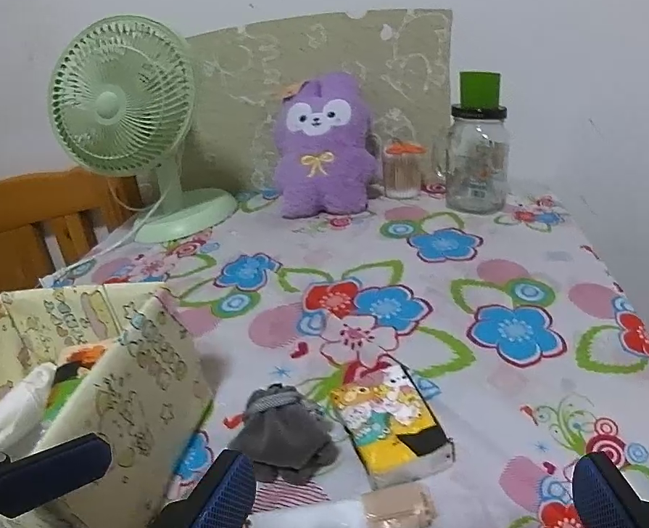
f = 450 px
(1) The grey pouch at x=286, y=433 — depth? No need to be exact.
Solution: about 238 millimetres
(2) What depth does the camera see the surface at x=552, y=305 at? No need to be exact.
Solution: about 365 millimetres
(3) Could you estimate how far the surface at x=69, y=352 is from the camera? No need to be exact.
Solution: about 270 millimetres
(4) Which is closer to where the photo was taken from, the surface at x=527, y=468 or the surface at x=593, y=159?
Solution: the surface at x=527, y=468
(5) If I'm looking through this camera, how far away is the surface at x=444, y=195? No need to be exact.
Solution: about 649 millimetres
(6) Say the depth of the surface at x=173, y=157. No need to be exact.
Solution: about 641 millimetres
